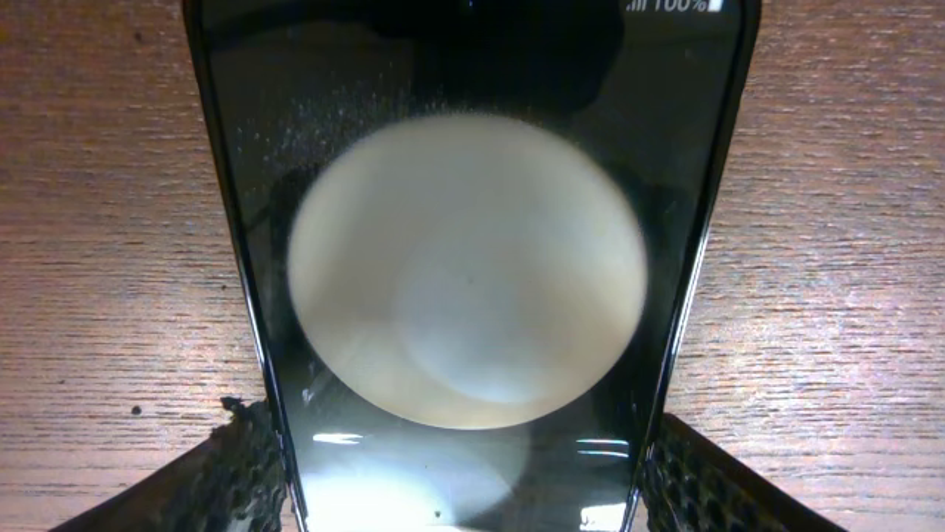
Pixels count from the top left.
**what depth is the black phone at
Answer in inches. Roughly is fine. Answer in JSON.**
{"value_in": 4}

**Looking at the image, is the black phone situated on the gripper's left or right? Answer in JSON.**
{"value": "left"}

